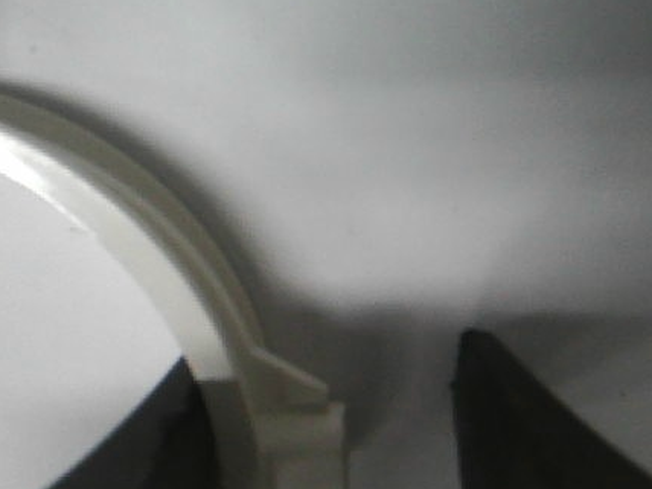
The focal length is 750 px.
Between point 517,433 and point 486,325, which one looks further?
point 486,325

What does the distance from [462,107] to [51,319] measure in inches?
3.07

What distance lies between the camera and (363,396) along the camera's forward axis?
13.0cm

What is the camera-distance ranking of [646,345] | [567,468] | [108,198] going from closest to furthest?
[567,468], [108,198], [646,345]

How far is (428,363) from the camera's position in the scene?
12.8 cm

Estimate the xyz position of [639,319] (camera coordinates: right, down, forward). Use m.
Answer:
(0.051, 0.012, 0.125)

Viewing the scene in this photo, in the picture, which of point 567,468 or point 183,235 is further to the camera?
point 183,235

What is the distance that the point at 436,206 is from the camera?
0.122m

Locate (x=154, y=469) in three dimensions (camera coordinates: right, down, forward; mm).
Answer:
(-18, 24, 82)

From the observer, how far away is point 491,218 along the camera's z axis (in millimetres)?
122

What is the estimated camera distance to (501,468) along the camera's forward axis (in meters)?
0.092

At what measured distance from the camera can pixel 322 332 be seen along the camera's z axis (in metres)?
0.128

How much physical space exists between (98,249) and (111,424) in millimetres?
31

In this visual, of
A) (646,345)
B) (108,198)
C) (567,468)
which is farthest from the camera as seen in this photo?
(646,345)

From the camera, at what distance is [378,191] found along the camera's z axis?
122 millimetres

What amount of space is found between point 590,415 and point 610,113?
5.1 centimetres

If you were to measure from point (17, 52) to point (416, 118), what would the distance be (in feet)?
0.213

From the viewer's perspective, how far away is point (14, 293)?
0.427 feet

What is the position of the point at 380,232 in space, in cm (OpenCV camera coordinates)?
(0.9, -0.2, 12.4)

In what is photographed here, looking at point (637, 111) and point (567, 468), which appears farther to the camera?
point (637, 111)

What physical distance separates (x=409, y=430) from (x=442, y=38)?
6.6 cm

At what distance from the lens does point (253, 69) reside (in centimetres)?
11.9
